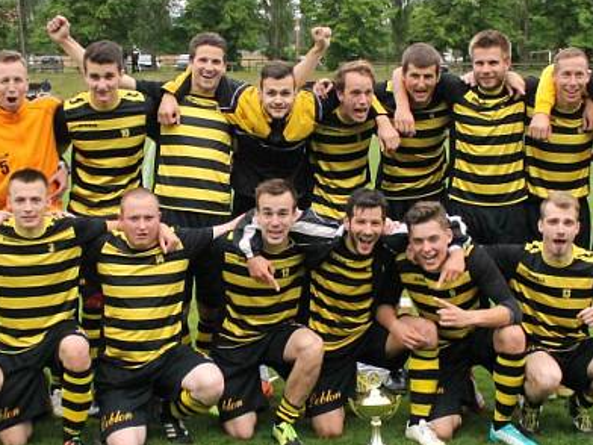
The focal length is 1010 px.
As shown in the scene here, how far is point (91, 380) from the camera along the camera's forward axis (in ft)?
16.4

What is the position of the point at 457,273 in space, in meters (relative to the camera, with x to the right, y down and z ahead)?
(0.77, 0.24, 4.84)

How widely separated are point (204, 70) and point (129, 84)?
46cm

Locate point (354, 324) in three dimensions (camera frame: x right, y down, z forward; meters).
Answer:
(0.30, 0.53, 5.27)

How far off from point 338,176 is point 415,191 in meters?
0.45

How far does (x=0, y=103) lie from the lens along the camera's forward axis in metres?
5.51

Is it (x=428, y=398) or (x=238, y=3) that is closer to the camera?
(x=428, y=398)

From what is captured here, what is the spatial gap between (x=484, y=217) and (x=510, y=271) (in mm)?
445

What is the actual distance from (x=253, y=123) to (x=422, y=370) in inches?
64.7

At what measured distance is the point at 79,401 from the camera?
4939 mm

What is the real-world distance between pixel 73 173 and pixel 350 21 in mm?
40101

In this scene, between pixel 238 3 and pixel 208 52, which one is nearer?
pixel 208 52

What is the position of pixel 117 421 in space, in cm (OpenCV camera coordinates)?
(-88, 97, 496)

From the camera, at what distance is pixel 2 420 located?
505 centimetres

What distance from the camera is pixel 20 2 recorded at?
44.3 m

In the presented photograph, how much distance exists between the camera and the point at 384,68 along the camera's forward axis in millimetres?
44810

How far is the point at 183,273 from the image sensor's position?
5168 mm

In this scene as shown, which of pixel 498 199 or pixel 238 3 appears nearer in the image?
pixel 498 199

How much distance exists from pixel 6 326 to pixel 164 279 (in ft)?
2.70

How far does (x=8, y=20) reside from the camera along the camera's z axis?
49328mm

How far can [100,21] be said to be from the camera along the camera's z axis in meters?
48.8
